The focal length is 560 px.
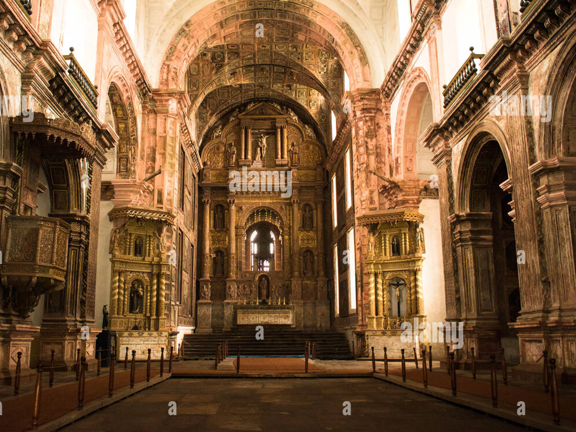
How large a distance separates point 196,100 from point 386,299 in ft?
49.6

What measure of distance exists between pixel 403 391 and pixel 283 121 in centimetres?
2529

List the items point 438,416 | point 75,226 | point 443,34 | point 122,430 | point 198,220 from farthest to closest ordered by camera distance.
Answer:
point 198,220 → point 443,34 → point 75,226 → point 438,416 → point 122,430

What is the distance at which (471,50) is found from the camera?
13.8 metres

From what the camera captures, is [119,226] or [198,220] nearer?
[119,226]

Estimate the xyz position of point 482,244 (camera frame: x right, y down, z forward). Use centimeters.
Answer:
(497, 73, 1471)

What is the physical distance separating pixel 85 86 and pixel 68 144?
3551mm

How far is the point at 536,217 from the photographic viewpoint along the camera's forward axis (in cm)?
1130

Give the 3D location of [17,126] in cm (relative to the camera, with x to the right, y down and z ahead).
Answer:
(-513, -170, 1040)

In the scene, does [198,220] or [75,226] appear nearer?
[75,226]

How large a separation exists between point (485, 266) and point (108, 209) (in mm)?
13362

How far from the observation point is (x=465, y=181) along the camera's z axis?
14.8m

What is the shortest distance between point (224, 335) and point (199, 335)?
1.34 metres

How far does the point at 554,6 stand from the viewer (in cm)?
1024

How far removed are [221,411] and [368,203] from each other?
1519 centimetres

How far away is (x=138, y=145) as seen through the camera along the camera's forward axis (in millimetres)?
20950

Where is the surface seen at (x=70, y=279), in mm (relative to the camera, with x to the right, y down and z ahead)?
(-5529, 1608, 14029)

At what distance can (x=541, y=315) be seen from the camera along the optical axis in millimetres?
10826

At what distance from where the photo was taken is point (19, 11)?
1026 cm

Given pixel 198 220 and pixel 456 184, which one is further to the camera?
pixel 198 220

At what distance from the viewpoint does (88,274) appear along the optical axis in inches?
579

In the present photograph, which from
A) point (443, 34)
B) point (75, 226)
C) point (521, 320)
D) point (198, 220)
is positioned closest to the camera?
point (521, 320)

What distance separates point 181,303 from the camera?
26.7 m
